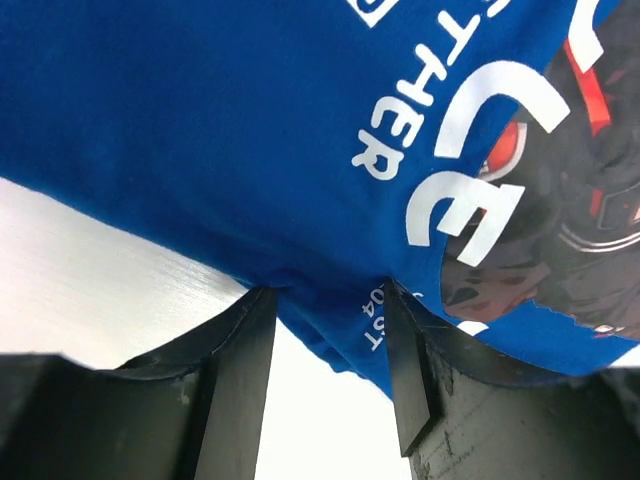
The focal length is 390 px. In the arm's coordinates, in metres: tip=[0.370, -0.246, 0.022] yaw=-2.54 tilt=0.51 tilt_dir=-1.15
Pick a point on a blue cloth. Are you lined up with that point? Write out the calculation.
Blue cloth: pixel (196, 124)
Spot straight below the gripper: (327, 290)
Offset right in the picture ≈ -0.038 m
Offset up in the picture ≈ 0.063 m
Picture right, in the arm's axes = (cos(yaw), sin(yaw)) = (cos(-2.54), sin(-2.54)) = (-0.824, -0.566)
Picture up, in the arm's axes = (-sin(yaw), cos(yaw)) = (0.566, -0.824)
Move = offset right · picture right + offset up · picture up = -0.038 · (-0.824, -0.566) + 0.063 · (0.566, -0.824) = (0.067, -0.030) m
New position = tip + move = (0.370, -0.246) + (0.067, -0.030) = (0.437, -0.276) m
Length of the move = √(0.067² + (-0.030)²) = 0.073 m
Lined up (within 0.02 m)? 0.073 ≥ 0.02, so no
